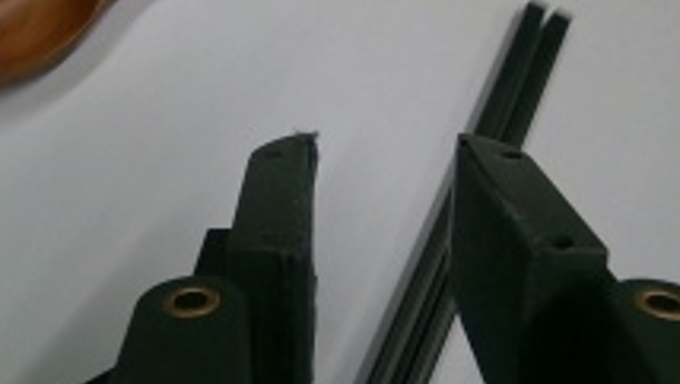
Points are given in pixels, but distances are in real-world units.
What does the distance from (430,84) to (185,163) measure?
7.1 centimetres

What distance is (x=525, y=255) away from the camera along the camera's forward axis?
0.08 metres

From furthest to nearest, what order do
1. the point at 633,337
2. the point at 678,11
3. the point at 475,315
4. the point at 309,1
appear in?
1. the point at 678,11
2. the point at 309,1
3. the point at 475,315
4. the point at 633,337

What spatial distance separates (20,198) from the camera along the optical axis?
0.15m

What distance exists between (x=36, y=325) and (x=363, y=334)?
0.07 metres

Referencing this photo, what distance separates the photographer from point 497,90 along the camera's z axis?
19.3 centimetres

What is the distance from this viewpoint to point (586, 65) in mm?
207

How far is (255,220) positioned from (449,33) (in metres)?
0.14

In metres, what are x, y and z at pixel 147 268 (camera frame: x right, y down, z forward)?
(-0.042, 0.016, 0.150)

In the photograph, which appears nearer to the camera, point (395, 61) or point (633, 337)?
point (633, 337)

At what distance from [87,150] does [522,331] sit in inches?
4.65

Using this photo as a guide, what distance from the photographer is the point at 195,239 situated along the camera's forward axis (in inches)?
6.12

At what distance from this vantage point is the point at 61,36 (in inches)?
6.45

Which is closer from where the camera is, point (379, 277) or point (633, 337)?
point (633, 337)

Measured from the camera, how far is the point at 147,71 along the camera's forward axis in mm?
175

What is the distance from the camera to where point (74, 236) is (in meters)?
0.15

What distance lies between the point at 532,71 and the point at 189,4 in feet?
0.33

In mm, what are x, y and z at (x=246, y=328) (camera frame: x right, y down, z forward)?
(-9, 13, 67)

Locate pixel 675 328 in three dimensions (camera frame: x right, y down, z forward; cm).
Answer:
(3.2, 1.3, 6.7)

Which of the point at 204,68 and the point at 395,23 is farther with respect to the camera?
the point at 395,23

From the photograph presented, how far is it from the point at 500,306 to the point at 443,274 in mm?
78

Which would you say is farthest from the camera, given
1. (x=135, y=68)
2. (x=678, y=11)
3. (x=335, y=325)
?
(x=678, y=11)

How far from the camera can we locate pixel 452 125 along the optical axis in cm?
18.6
